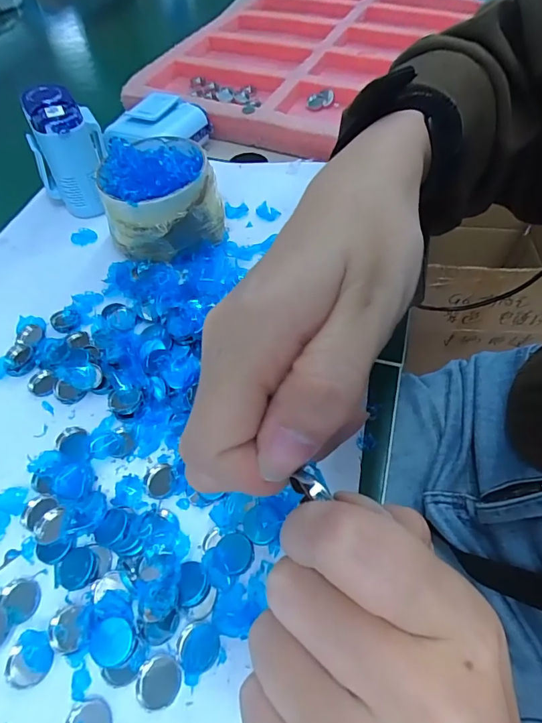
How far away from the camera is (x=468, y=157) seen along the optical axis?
217 millimetres

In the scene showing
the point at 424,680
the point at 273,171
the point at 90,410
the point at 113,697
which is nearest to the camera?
the point at 424,680

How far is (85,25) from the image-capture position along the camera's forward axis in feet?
3.37

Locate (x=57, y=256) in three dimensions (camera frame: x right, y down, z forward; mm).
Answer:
(-172, -85, 348)

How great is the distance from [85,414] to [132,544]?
0.286ft

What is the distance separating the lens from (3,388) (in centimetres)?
27.4

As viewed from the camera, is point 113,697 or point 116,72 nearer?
point 113,697

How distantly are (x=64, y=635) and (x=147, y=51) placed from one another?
1518mm

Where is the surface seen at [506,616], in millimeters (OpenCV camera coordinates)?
(178, 192, 331)

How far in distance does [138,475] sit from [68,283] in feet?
0.56

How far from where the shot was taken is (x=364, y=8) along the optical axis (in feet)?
1.89

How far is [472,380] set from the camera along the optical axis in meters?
0.41

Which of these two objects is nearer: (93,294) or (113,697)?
(113,697)

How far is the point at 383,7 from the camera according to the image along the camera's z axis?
0.57m

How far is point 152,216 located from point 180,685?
0.26m

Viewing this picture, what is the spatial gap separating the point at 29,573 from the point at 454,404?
1.139 ft

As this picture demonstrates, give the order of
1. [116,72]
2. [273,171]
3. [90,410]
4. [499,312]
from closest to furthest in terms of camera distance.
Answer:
[90,410]
[273,171]
[499,312]
[116,72]

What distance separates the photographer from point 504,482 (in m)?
0.34

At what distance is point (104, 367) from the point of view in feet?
0.90

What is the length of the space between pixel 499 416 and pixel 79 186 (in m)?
0.41

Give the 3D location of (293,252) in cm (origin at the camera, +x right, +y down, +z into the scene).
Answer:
(0.6, -3.0, 11.7)

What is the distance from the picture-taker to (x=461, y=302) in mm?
789

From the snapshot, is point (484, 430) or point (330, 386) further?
point (484, 430)
